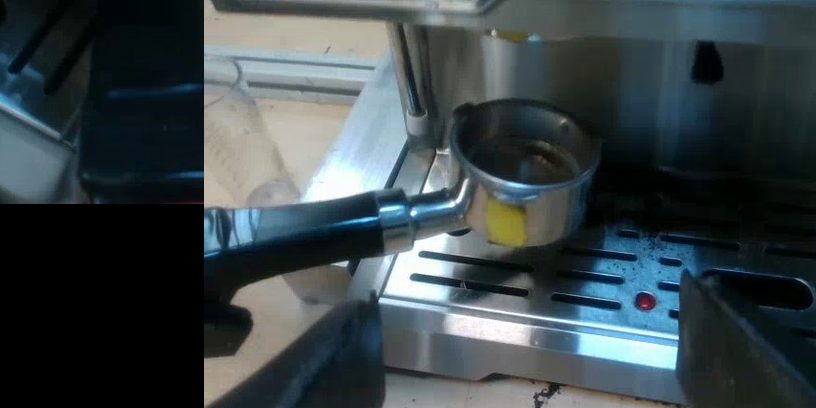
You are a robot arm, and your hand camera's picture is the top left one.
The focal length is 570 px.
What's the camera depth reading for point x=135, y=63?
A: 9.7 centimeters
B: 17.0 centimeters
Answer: A
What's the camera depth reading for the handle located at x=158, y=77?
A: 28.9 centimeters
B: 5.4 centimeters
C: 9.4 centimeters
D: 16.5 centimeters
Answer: C
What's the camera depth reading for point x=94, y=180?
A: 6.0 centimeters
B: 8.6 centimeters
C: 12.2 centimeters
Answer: B
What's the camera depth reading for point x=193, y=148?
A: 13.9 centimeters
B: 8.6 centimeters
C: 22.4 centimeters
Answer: B
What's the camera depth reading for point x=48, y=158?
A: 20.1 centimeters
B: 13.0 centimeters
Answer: A
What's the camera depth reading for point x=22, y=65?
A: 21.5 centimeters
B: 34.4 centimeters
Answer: A
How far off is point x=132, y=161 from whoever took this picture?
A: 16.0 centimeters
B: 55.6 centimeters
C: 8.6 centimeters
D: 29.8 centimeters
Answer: C
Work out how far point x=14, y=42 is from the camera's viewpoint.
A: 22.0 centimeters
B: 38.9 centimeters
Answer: A
